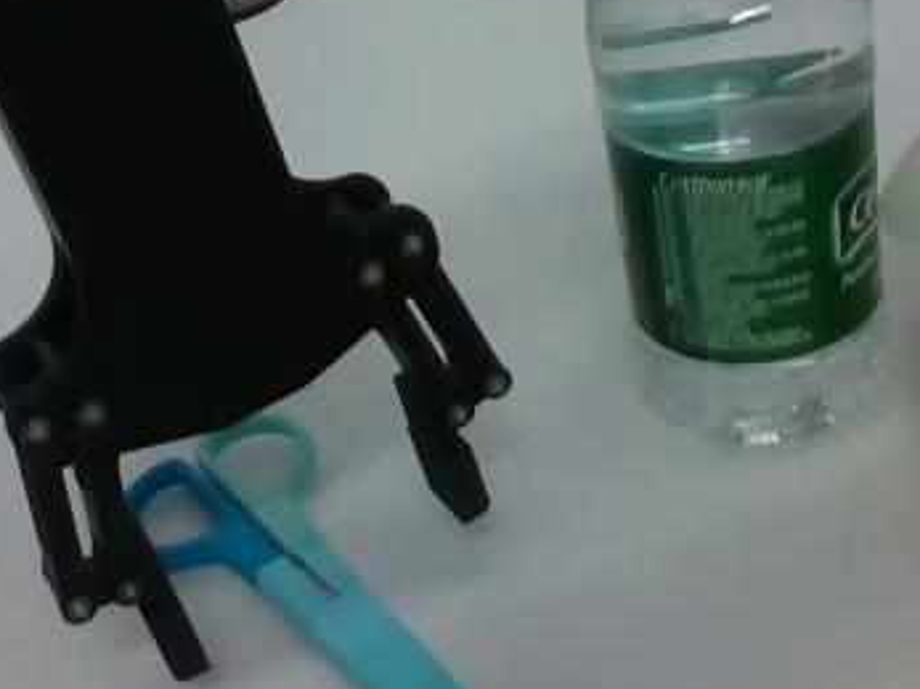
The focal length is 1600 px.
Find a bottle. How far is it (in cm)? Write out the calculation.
Location: (743, 128)
Endpoints: (590, 45), (871, 26)
Size in the image = √((871 − 590)² + (45 − 26)²) = 282 px
Physical size ≈ 5.7 cm
Depth = focal length × physical size ÷ size in the image = 1600 × 5.7 ÷ 282 = 32.3 cm
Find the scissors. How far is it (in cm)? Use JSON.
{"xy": [324, 610], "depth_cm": 34.9}
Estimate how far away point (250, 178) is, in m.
0.286
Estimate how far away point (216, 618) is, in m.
0.364
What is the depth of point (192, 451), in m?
0.413
